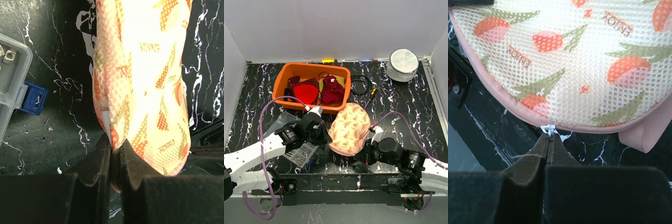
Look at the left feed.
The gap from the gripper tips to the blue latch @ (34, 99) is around 3.5 inches.
